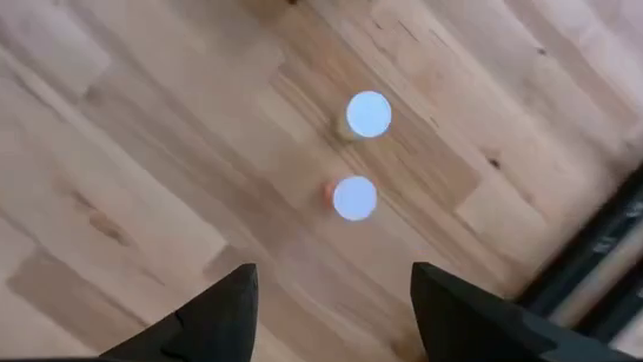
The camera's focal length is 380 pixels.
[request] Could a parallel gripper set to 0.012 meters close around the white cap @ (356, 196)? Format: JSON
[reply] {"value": false}
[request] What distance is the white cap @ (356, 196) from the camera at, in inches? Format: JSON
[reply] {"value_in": 8.6}
